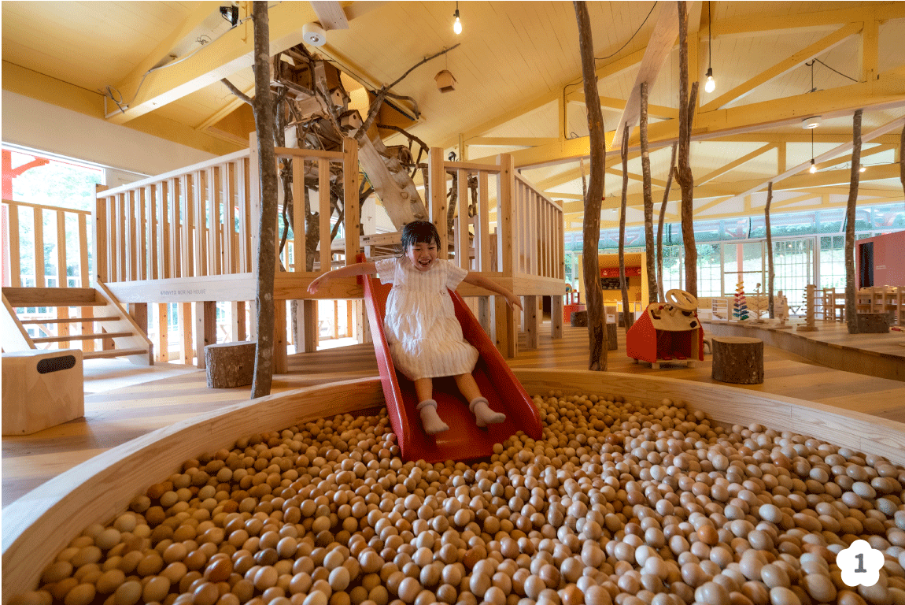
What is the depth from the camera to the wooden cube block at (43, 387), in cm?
131.1
